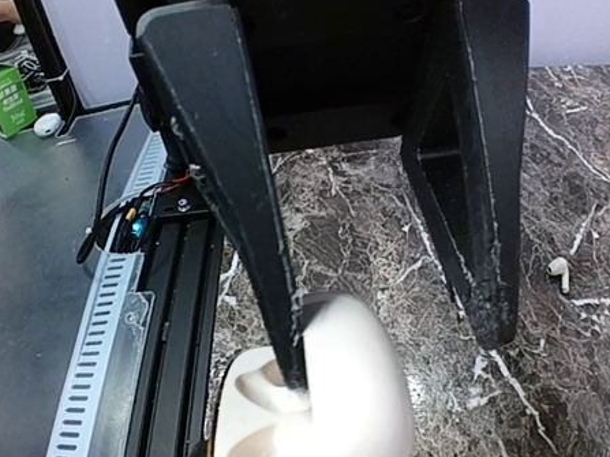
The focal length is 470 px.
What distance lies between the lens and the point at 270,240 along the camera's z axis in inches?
3.28

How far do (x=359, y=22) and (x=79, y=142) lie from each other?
63.3cm

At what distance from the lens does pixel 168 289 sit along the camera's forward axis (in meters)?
0.409

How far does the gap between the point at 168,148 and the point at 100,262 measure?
15.9 centimetres

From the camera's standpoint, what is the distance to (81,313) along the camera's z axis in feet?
1.295

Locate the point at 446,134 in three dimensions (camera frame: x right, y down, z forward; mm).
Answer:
(40, -26, 125)

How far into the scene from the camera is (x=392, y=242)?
41.9 cm

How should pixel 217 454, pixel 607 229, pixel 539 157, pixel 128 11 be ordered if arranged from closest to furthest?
pixel 217 454 → pixel 128 11 → pixel 607 229 → pixel 539 157

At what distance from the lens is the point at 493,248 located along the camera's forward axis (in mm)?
89

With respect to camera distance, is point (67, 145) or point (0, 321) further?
point (67, 145)

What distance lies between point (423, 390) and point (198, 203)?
0.960 ft

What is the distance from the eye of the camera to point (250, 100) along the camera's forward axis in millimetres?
84

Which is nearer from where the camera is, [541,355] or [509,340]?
[509,340]

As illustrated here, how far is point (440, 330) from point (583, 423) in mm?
133

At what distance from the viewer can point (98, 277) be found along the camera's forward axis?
16.71 inches

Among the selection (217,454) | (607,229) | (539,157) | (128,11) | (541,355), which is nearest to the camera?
(217,454)

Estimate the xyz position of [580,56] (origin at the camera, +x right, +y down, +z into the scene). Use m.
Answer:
(0.481, -0.292, 0.677)

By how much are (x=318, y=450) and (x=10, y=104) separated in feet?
2.672

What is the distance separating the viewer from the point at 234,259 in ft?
1.400

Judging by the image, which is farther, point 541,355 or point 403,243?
point 403,243

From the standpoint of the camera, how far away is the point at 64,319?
0.389 metres

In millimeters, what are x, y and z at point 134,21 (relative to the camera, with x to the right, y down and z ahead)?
(-39, -49, 97)

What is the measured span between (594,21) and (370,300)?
649mm
